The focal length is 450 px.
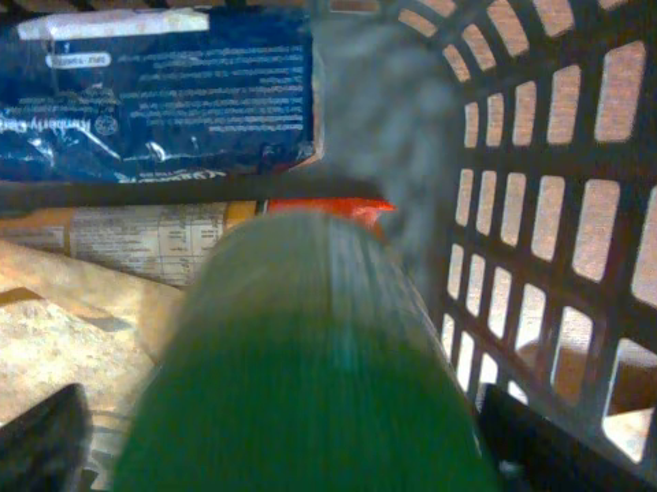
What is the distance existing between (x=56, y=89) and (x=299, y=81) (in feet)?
0.299

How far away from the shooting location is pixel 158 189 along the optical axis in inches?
8.29

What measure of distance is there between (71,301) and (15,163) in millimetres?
64

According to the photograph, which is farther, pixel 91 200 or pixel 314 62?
pixel 91 200

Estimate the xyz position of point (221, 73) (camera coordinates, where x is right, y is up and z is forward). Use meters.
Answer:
(-0.038, 0.061, 0.152)

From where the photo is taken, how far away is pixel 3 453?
0.209 ft

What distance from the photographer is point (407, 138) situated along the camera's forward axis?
0.754 ft

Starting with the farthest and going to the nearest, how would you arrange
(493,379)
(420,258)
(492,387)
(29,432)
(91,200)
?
1. (420,258)
2. (91,200)
3. (493,379)
4. (492,387)
5. (29,432)

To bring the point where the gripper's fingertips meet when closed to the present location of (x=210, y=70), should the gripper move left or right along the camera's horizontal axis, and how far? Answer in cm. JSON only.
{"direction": "left", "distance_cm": 3.2}

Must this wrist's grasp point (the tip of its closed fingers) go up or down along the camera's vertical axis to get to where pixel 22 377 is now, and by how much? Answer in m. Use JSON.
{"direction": "down", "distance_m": 0.025}

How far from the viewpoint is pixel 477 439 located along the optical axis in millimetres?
89

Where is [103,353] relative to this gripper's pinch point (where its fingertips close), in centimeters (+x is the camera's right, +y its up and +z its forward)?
(-9.2, -1.4, 9.6)

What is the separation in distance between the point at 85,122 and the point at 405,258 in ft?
0.542

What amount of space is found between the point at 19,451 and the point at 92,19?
0.147 metres

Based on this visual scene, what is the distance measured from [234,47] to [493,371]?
156mm

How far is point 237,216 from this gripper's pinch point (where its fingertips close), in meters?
0.128

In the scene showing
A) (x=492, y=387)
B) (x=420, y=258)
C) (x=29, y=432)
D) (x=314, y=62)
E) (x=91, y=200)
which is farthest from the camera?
(x=420, y=258)

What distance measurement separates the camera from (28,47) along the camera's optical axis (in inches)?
5.98

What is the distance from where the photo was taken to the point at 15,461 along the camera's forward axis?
2.63 inches

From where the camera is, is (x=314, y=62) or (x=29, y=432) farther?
(x=314, y=62)

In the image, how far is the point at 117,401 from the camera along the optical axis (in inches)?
7.41

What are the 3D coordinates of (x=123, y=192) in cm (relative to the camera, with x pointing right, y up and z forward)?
(-10.2, 2.7, 21.1)

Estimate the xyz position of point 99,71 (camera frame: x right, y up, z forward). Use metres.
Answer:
(-0.084, 0.064, 0.154)

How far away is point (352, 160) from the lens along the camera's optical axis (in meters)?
0.232

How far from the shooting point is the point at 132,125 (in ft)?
0.518

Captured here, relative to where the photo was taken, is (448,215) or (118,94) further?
(448,215)
